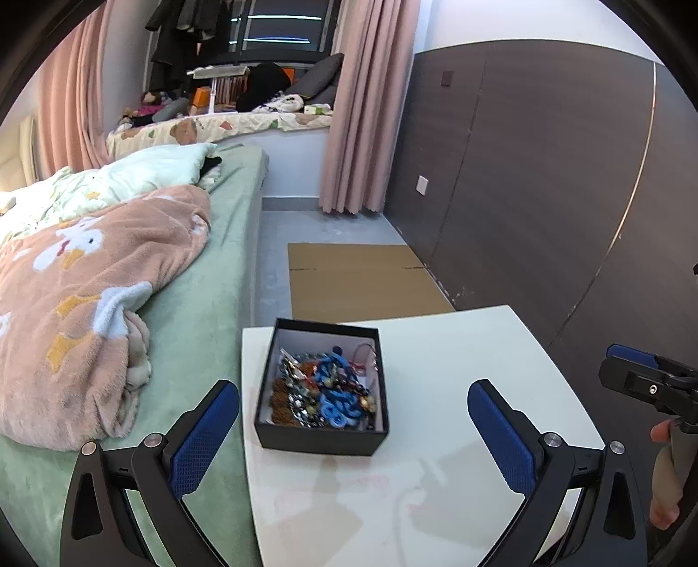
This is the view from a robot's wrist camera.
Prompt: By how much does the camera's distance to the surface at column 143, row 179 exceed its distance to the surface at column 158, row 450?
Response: 49.2cm

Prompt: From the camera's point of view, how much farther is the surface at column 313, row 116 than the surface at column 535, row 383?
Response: 109.8cm

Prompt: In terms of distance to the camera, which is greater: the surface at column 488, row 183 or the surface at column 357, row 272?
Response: The surface at column 357, row 272

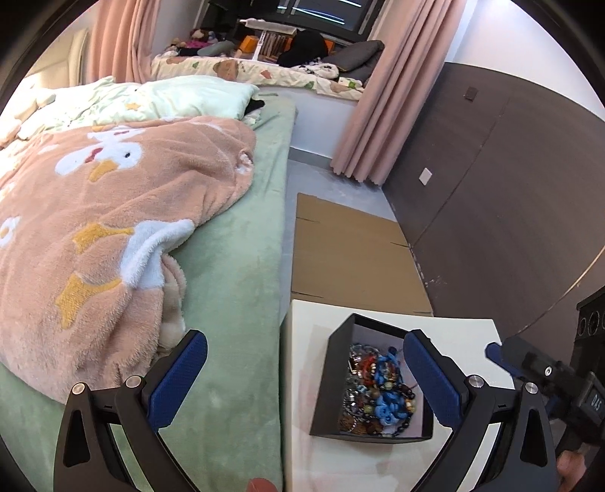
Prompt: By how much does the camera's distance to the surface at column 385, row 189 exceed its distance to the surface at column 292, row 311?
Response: 137.2cm

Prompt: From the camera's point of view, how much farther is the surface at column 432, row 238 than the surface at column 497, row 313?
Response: 45.3cm

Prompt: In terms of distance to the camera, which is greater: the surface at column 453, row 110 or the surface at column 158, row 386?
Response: The surface at column 453, row 110

